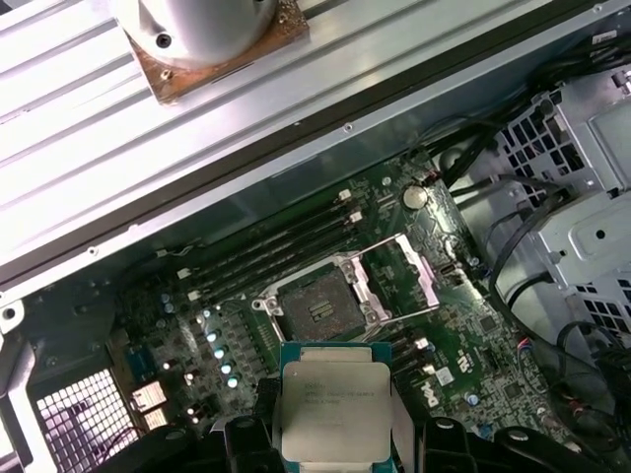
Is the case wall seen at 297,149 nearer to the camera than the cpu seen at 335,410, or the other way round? The cpu is the nearer one.
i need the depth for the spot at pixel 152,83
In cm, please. Maybe 35.7 cm.
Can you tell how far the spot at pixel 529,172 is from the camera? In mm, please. Estimated at 323 mm.
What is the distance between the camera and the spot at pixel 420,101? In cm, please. About 19.0 cm from the camera.
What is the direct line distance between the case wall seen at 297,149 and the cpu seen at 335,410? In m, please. Around 0.117 m.
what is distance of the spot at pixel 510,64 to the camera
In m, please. It's 0.194 m away.
